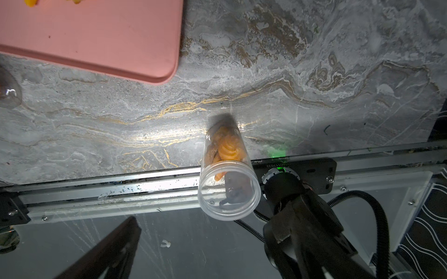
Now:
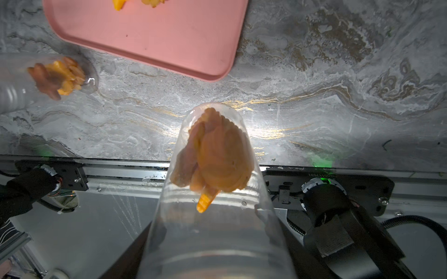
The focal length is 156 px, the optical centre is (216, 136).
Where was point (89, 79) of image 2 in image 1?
[8, 91]
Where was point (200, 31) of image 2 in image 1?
[138, 30]
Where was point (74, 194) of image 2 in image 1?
[12, 230]
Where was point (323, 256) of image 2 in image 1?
[279, 242]
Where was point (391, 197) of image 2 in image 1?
[335, 175]
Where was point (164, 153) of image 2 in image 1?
[118, 166]
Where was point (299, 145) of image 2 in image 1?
[255, 139]
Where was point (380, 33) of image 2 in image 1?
[309, 30]
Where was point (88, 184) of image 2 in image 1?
[29, 215]
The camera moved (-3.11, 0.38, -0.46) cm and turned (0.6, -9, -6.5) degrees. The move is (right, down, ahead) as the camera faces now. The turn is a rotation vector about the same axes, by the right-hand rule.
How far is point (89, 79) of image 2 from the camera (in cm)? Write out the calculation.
Match in image 1: (8, 91)
Lens distortion: small
Corrected for the turn = (8, 91) rotated by (-0.6, 9, 6.5) degrees = (70, 82)
Disparity in x = 70 - 89 = -19 px
Pixels from centre = 70 - 216 = -146 px
Depth = (focal length * move right - pixels from centre * move ahead) / disparity = (156 * (-3.11) - (-146) * (-0.46)) / (-19) = (-485.16 - 67.16) / (-19) = -552.32 / (-19) = 29.1 cm
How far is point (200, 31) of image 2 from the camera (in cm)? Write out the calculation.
Match in image 1: (138, 30)
Lens distortion: small, but non-square pixels can throw off triangulation
Depth: about 22.4 cm
